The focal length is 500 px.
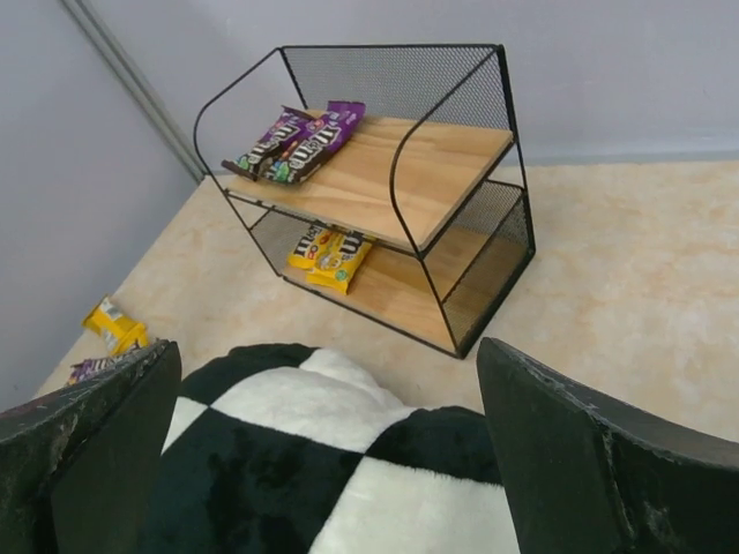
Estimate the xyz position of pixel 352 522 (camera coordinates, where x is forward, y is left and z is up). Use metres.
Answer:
(0.265, 0.009, -0.131)

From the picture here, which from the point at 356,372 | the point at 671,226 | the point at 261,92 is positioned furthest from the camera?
the point at 261,92

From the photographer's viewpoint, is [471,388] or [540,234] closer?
[471,388]

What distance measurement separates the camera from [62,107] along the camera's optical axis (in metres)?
0.779

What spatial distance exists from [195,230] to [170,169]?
0.190 meters

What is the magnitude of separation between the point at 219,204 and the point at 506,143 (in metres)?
0.584

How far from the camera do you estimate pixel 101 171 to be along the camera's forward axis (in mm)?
843

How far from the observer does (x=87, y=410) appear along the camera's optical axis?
90mm

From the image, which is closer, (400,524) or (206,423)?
(400,524)

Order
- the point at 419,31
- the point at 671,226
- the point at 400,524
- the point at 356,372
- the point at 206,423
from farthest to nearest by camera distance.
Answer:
1. the point at 419,31
2. the point at 671,226
3. the point at 356,372
4. the point at 206,423
5. the point at 400,524

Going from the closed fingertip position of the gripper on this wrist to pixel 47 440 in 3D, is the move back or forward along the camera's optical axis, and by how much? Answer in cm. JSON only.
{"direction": "back", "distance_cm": 7.1}

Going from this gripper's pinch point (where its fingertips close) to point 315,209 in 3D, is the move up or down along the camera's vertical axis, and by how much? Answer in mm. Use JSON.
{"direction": "up", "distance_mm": 87}

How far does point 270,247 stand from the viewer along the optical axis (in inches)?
29.40

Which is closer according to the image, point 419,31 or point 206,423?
point 206,423

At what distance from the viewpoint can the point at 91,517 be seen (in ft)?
0.299

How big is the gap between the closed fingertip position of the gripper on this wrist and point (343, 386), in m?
0.271

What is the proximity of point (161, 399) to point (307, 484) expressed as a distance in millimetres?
189

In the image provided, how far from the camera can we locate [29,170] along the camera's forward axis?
0.744 metres

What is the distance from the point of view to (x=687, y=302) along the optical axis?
477 millimetres

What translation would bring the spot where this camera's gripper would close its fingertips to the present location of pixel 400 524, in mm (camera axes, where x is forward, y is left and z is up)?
(109, -28, -107)

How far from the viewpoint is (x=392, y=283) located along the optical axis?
598mm

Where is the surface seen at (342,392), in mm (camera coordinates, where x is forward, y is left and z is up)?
(393, 22, -92)

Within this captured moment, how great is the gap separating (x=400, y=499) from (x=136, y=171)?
84.0 cm

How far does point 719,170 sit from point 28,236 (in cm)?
94.0

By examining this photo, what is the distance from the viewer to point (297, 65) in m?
0.582

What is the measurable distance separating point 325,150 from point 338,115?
5.4 centimetres

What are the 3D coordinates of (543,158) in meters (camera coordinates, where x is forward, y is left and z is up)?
(0.677, -0.230, 0.158)
